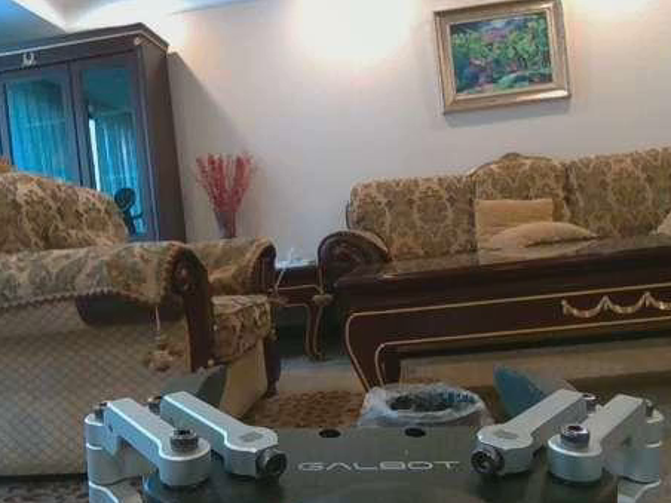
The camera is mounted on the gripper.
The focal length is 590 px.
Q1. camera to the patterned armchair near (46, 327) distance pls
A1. Roughly 1527 millimeters

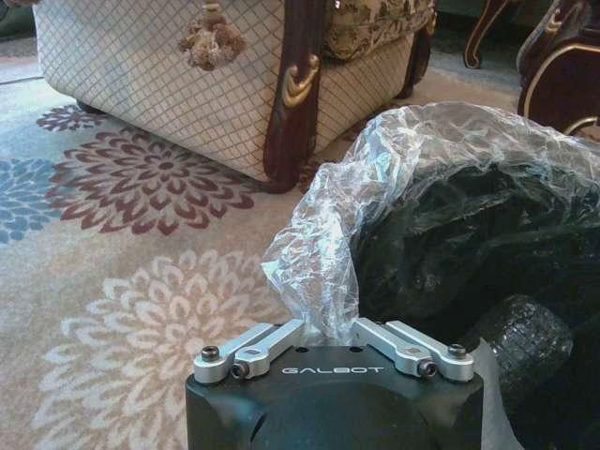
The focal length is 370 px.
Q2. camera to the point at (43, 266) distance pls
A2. Roughly 705 millimeters

